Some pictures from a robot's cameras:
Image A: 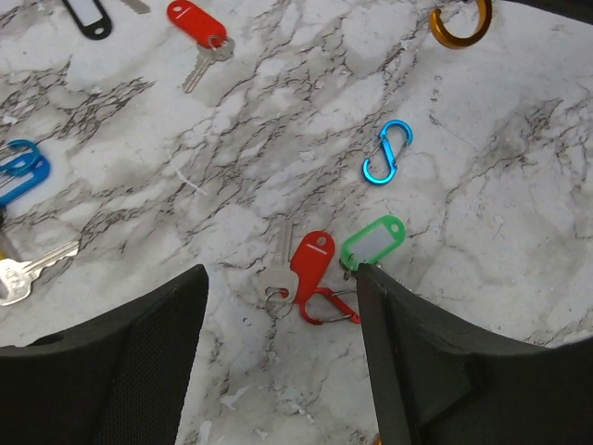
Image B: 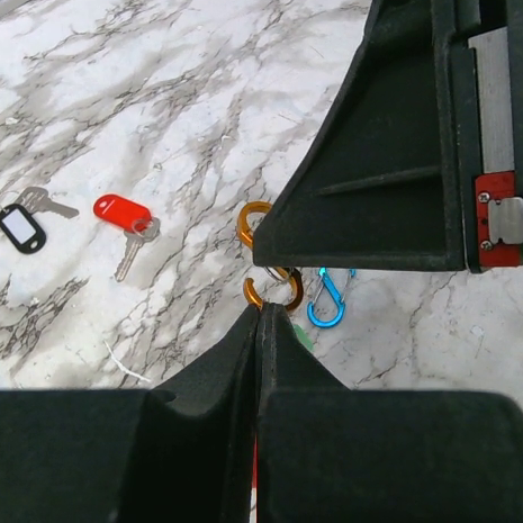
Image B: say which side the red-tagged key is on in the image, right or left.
Left
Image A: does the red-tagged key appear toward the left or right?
Left
